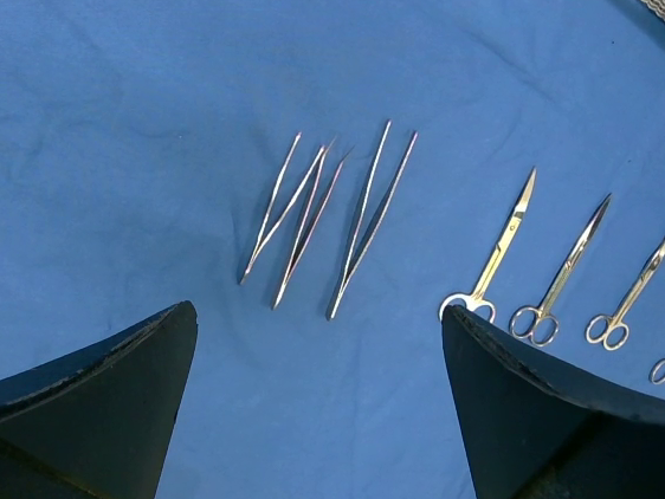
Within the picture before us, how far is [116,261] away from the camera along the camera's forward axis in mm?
273

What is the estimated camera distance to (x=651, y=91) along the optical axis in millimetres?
348

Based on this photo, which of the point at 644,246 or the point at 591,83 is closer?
the point at 591,83

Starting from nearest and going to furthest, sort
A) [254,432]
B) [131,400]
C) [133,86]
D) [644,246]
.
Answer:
[131,400], [133,86], [254,432], [644,246]

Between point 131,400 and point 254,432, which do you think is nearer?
point 131,400

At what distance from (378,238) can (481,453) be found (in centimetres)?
21.7

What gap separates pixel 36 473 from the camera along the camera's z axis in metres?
0.070

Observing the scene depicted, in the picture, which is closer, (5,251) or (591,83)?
(5,251)

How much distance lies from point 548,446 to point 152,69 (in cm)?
25.1

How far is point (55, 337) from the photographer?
275mm

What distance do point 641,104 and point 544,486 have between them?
37.0cm

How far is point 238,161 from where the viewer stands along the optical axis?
275 millimetres

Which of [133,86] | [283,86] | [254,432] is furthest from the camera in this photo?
[254,432]

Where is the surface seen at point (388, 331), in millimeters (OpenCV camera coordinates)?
(42, 62, 347)

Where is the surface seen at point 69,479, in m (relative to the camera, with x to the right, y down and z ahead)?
(-0.045, 0.039, 0.078)

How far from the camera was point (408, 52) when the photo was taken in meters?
0.284

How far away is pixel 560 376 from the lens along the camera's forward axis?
0.284 ft

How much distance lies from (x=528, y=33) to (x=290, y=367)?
0.277 meters

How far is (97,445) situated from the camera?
0.287 feet

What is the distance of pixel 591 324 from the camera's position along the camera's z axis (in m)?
0.409

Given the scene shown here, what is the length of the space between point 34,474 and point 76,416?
0.039 feet

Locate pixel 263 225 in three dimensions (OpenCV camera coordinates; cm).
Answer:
(-4.3, -1.5, 29.0)

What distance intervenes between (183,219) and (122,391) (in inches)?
7.50
